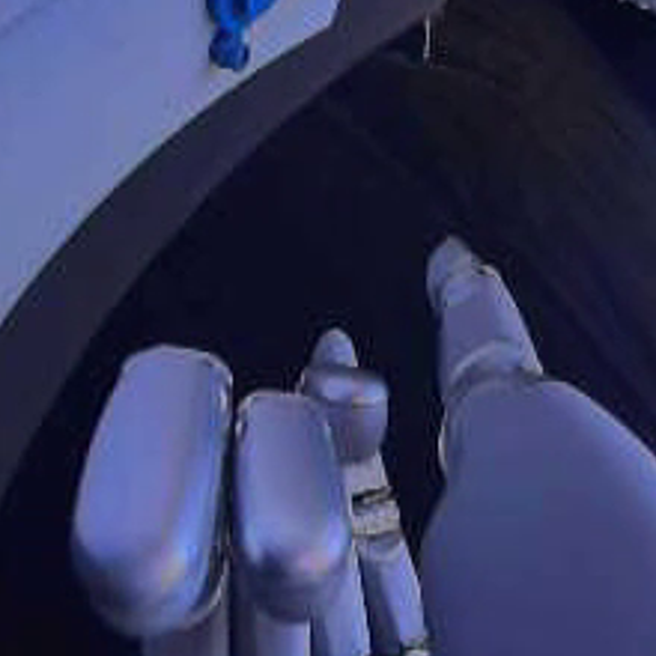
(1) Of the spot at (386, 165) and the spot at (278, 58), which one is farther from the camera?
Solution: The spot at (386, 165) is further away.
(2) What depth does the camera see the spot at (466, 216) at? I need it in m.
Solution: It's roughly 0.920 metres from the lens.
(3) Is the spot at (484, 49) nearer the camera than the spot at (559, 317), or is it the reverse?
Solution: The spot at (559, 317), I think.
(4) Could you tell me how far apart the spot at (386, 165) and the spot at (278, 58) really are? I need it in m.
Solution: Estimated: 0.593 metres.
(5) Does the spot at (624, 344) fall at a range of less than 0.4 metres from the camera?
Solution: No.
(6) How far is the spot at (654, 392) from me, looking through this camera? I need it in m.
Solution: The camera is 0.929 metres from the spot at (654, 392).
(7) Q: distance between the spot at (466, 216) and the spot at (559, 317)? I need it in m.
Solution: They're about 0.315 metres apart.
